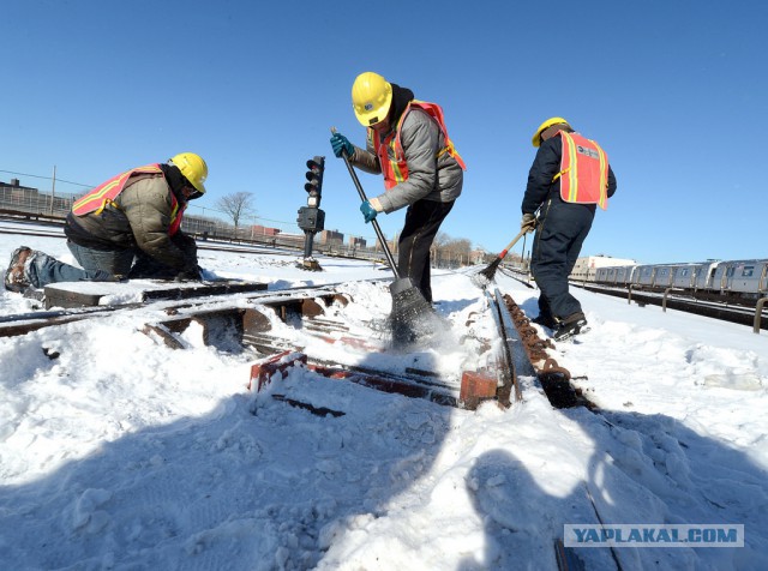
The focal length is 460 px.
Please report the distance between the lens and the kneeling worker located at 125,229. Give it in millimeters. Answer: 3260 millimeters
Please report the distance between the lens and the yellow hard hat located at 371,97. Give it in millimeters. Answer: 2775 millimeters
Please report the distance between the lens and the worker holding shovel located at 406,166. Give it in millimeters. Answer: 2951 millimeters
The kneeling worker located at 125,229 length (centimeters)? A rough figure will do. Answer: 154 centimeters
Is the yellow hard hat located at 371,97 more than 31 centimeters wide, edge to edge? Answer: No
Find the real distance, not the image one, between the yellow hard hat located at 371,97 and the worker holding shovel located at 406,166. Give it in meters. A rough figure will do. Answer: 0.46 meters
